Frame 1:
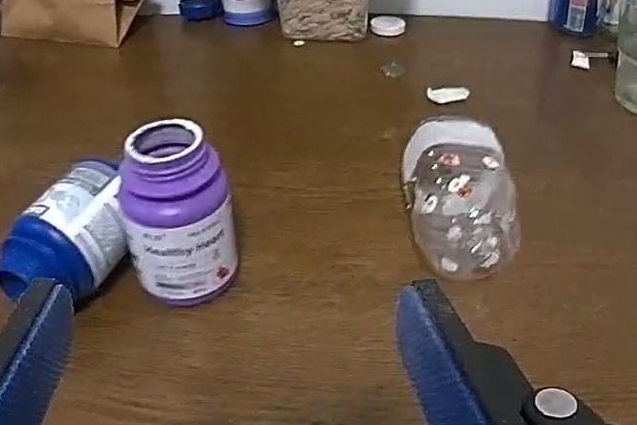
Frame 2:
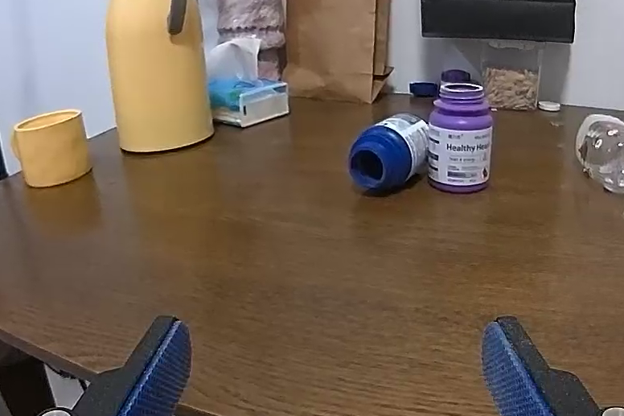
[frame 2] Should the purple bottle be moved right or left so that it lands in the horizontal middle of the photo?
left

